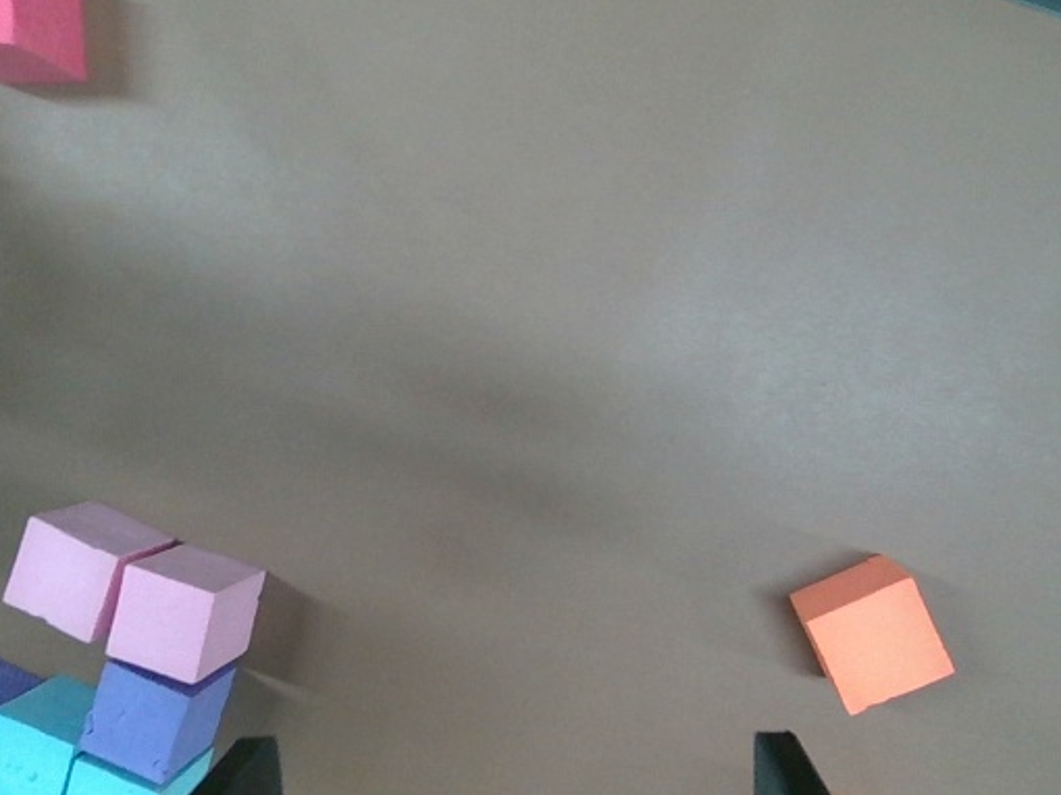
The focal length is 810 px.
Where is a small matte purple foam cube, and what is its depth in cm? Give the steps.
Location: (148, 721)
Opposite edges: (96, 691), (217, 731)
Size in pixels = sqrt((217 - 96)^2 + (731 - 691)^2) = 127 px
Actual size: about 8.2 cm
Depth = focal length * actual size / size in pixels = 810 * 8.2 / 127 = 52.3 cm
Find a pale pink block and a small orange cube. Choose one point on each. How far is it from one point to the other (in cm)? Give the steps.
Pale pink block: at (75, 552), depth: about 48.2 cm
Small orange cube: at (866, 617), depth: about 43.9 cm
Difference across the image: about 46.1 cm
Depth difference = 48.2 - 43.9 = 4.3 cm
Total distance = sqrt(difference across the image^2 + depth difference^2) = sqrt(46.1^2 + 4.3^2) = 46.3 cm
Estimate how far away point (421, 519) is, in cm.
52.2
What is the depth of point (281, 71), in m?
0.50
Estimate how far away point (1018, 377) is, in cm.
47.3
